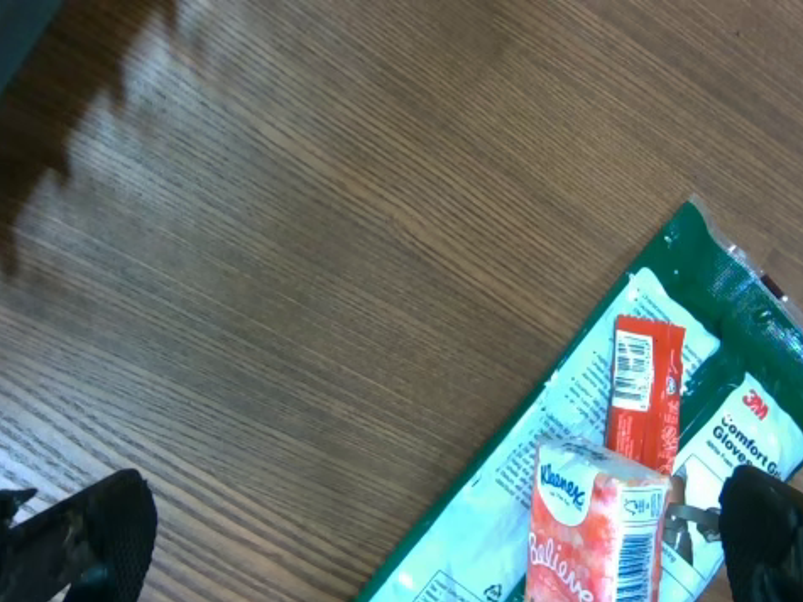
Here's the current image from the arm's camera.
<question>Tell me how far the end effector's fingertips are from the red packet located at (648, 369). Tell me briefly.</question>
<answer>From the fingertips, the distance to the red packet located at (648, 369) comes to 0.164 m.</answer>
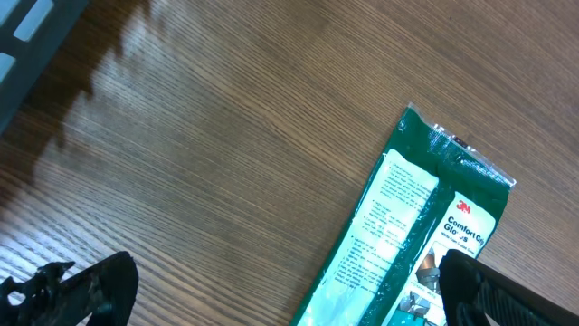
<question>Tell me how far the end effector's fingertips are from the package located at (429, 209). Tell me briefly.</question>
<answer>From the fingertips, the distance to the package located at (429, 209) comes to 0.194 m.</answer>
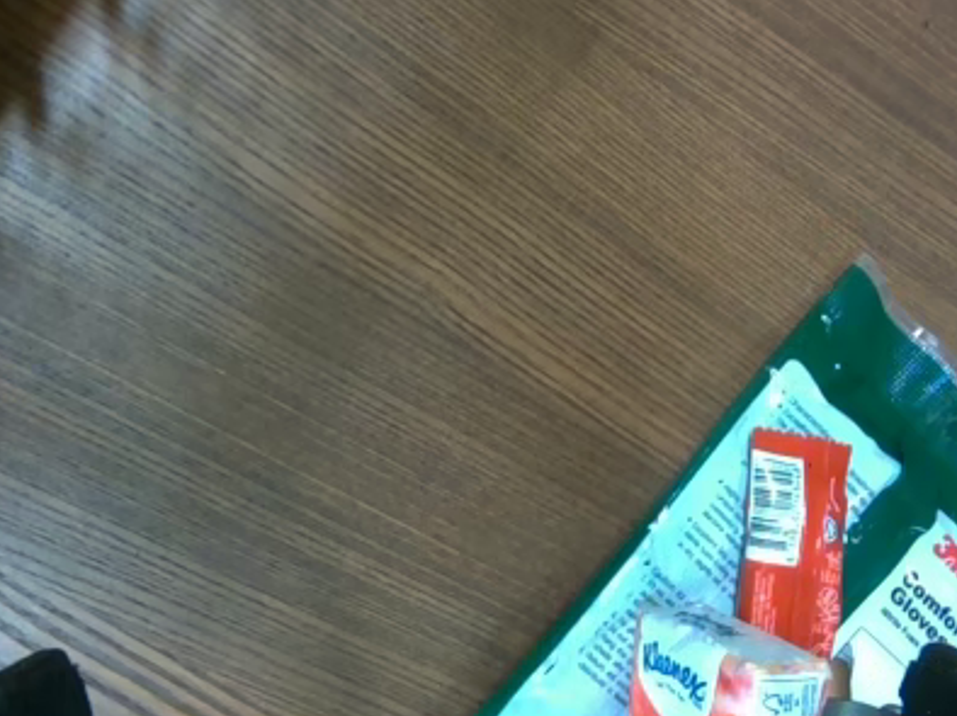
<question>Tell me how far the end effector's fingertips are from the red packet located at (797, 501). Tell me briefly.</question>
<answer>From the fingertips, the distance to the red packet located at (797, 501) comes to 0.164 m.</answer>
